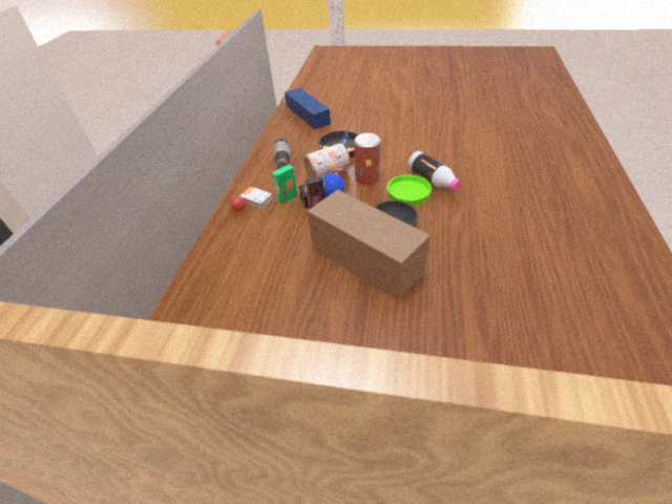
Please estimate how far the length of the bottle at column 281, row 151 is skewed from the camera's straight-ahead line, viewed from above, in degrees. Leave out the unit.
4
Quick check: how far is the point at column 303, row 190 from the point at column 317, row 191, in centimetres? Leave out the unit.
7.0
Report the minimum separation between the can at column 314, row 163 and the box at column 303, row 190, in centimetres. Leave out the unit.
5.0
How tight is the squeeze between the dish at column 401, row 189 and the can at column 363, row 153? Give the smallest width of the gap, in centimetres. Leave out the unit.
3.7
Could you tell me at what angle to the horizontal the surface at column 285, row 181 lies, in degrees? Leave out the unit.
90
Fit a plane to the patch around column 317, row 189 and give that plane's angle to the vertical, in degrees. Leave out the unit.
0
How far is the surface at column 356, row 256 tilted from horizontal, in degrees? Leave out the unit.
90
